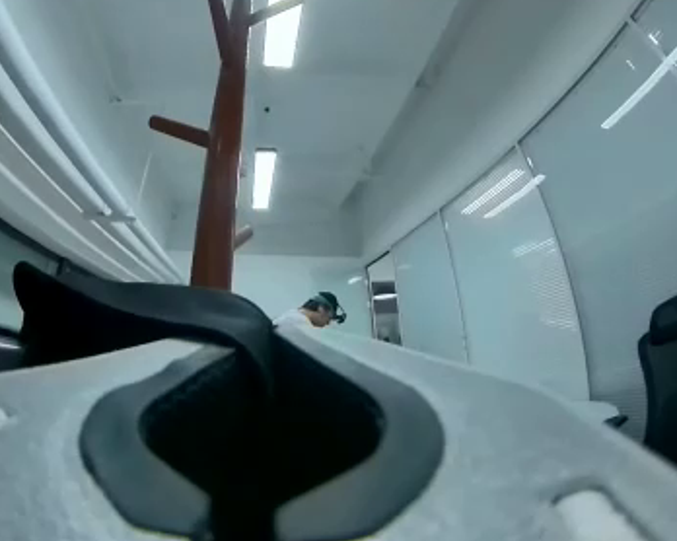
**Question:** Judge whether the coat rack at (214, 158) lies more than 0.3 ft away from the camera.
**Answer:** Yes

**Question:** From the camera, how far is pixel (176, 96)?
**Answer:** 7.0 ft

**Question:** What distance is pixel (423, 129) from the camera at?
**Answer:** 10.1 ft

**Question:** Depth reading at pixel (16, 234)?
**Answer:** 4.7 ft

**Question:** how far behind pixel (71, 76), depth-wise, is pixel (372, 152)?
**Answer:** 8.1 ft

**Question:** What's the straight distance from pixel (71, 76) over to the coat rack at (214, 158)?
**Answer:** 7.5 ft

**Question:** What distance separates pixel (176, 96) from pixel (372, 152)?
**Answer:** 8.2 ft

